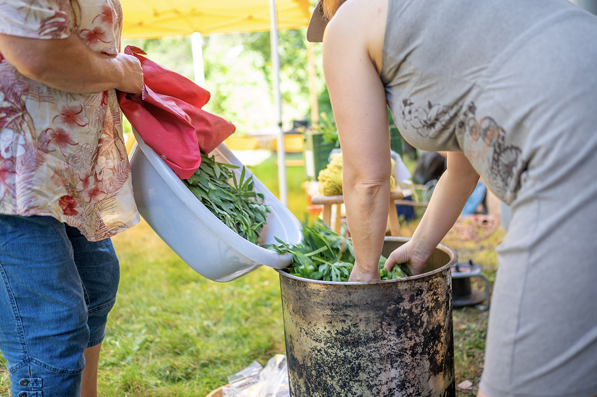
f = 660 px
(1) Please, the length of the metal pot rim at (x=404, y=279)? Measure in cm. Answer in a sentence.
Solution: Lengthwise, the metal pot rim at (x=404, y=279) comes in at around 41.1 cm.
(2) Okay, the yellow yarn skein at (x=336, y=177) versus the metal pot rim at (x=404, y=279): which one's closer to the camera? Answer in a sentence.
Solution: The nearer to the camera, of the yellow yarn skein at (x=336, y=177) and the metal pot rim at (x=404, y=279), is the metal pot rim.
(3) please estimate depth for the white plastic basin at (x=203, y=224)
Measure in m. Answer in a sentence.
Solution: Seen from the camera, the white plastic basin at (x=203, y=224) lies at a depth of 1.464 m.
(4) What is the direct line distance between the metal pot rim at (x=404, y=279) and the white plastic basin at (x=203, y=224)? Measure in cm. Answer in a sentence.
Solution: From the metal pot rim at (x=404, y=279) to the white plastic basin at (x=203, y=224) it is 45.5 cm.
